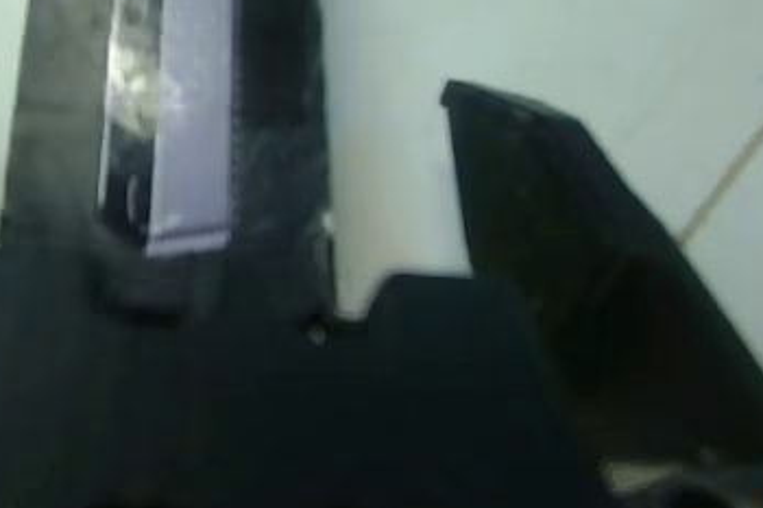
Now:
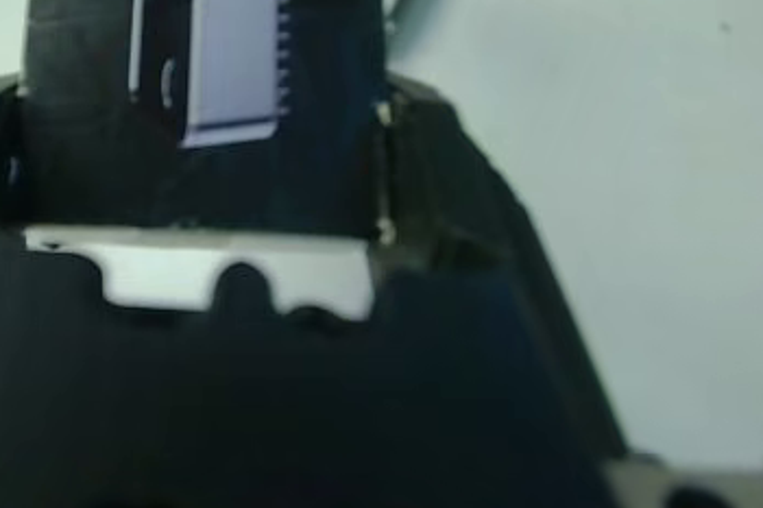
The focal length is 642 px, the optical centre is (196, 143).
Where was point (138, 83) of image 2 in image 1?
moved
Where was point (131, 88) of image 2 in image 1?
moved
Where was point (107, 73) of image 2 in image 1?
moved
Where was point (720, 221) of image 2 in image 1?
out of view
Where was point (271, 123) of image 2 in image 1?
moved
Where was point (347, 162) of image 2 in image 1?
moved
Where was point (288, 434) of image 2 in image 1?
on the gripper
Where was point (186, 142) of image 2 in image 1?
moved
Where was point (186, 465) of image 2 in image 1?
on the gripper
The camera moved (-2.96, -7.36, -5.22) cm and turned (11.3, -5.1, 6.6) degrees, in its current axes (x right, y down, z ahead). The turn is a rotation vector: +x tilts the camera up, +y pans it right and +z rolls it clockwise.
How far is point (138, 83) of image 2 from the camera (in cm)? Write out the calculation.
In image 1: it moved, so can't triangulate
Depth by eye ~ 9.8 cm
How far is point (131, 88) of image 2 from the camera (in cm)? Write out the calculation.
In image 1: it moved, so can't triangulate
Depth by eye ~ 9.8 cm
